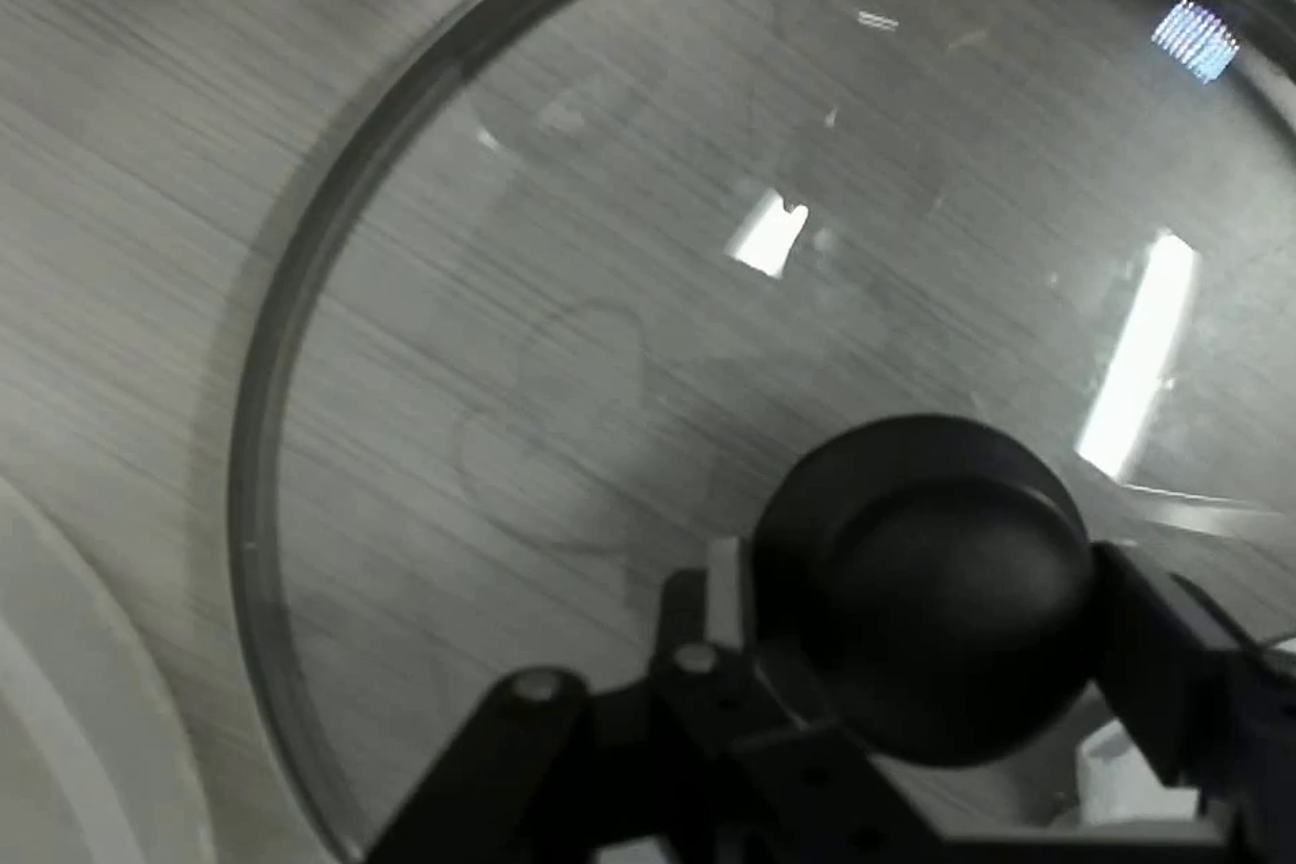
Turn the picture upside down. Is the lid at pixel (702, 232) now to the left or right of the dark round knob?
right
If columns are counted from the image's right edge, is the dark round knob's column number minus the lid's negative or positive?
negative
